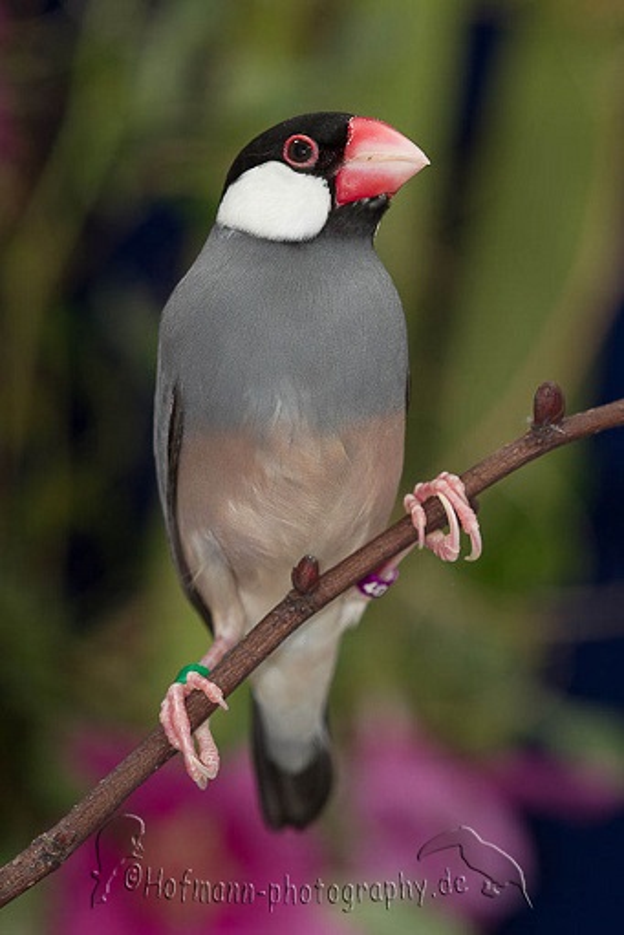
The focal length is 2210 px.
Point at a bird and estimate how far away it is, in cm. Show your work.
Location: (286, 430)
Endpoints: (269, 826), (319, 112)
Size in the image = √((319 - 269)² + (826 - 112)²) = 716 px
Actual size ≈ 14.0 cm
Depth = focal length × actual size / size in the image = 2210 × 14.0 / 716 = 43.2 cm
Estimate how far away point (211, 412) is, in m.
0.443
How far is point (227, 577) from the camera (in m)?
0.491
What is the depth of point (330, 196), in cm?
40.9
